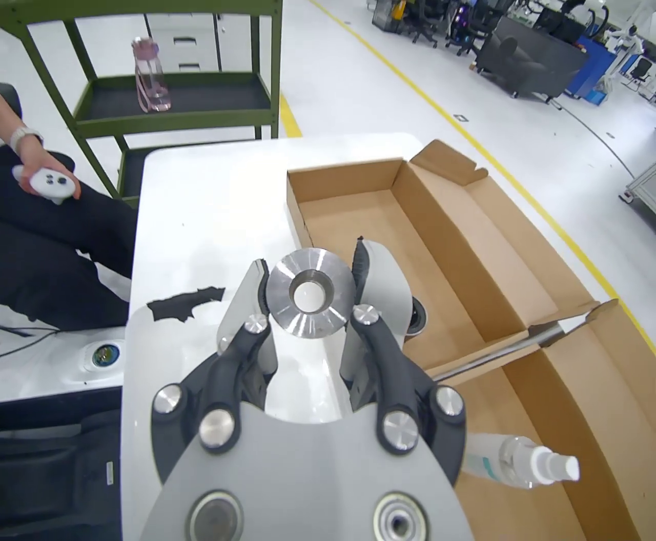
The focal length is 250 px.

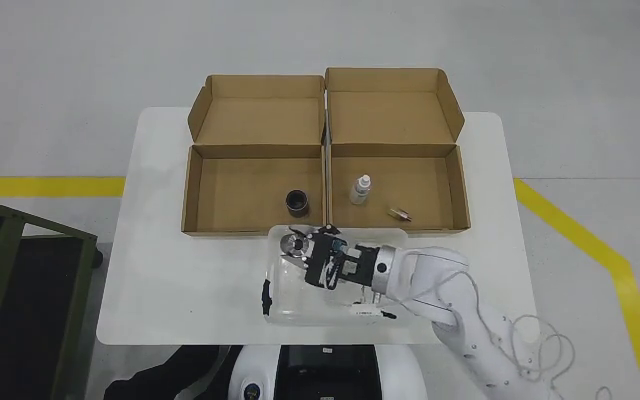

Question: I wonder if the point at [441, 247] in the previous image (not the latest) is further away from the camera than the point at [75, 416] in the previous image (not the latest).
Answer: no

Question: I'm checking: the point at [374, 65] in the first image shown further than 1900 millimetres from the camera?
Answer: yes

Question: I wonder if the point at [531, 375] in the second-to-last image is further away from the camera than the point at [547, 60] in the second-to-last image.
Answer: no

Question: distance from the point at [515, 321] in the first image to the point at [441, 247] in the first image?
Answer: It comes to 141 millimetres.

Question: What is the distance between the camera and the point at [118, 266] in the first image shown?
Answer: Roughly 610 millimetres from the viewpoint.

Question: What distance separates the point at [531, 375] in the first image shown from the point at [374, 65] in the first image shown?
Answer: approx 3163 millimetres

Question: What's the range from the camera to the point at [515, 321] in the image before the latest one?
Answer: That's 279 millimetres.

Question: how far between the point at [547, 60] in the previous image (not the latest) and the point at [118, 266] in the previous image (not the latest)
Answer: About 3886 millimetres apart.

